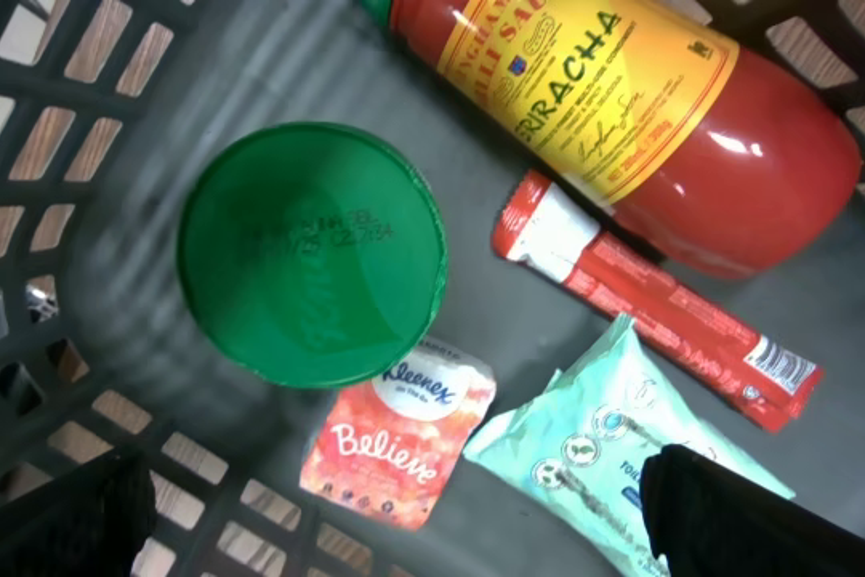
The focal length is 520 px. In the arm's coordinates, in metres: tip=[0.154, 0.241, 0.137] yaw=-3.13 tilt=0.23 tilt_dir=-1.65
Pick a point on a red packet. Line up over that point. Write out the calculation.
Red packet: at (401, 422)
Where the gripper would land: (396, 303)
Gap right in the picture ≈ 0.002 m
Gap up in the picture ≈ -0.040 m
Picture right, in the arm's axes = (cos(yaw), sin(yaw)) = (cos(-3.13), sin(-3.13)) = (-1.000, -0.012)
Picture up, in the arm's axes = (-sin(yaw), cos(yaw)) = (0.012, -1.000)
Move = gap right · picture right + gap up · picture up = 0.002 · (-1.000, -0.012) + (-0.040) · (0.012, -1.000) = (-0.002, 0.040) m
Goal = tip + move = (0.154, 0.241) + (-0.002, 0.040) = (0.152, 0.281) m
Distance to move = √((-0.002)² + 0.040²) = 0.040 m
Lined up already (within 0.02 m)? 0.040 ≥ 0.02, so no
